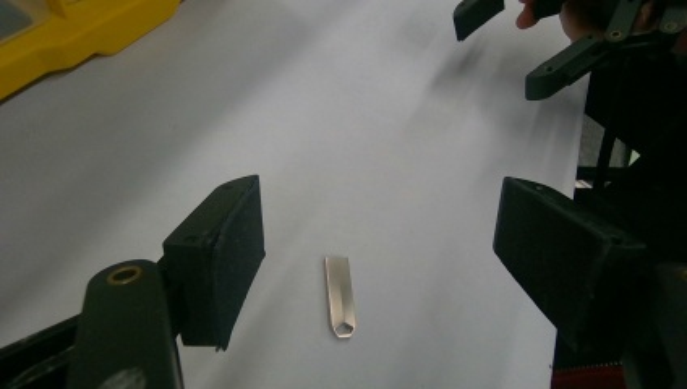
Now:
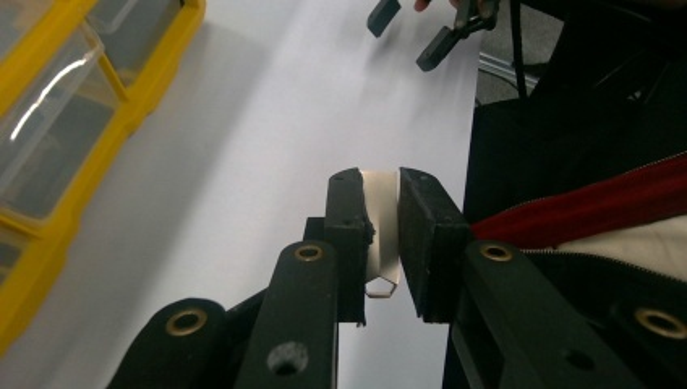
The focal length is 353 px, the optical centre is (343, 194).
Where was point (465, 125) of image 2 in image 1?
hidden
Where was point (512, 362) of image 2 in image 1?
on the gripper
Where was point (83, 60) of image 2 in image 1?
out of view
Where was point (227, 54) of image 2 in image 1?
[253, 18]
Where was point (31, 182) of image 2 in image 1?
out of view
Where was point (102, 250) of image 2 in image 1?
out of view
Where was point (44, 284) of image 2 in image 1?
out of view
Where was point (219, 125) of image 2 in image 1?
[206, 106]
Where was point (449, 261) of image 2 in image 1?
on the gripper
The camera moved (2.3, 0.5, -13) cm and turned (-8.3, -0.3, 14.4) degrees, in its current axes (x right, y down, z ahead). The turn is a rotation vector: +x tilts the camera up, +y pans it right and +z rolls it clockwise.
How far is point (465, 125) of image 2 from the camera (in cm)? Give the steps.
In image 1: hidden, so can't triangulate
Estimated depth: about 38.0 cm
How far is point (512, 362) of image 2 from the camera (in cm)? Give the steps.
In image 1: it moves with the camera, so can't triangulate
Estimated depth: about 5.3 cm
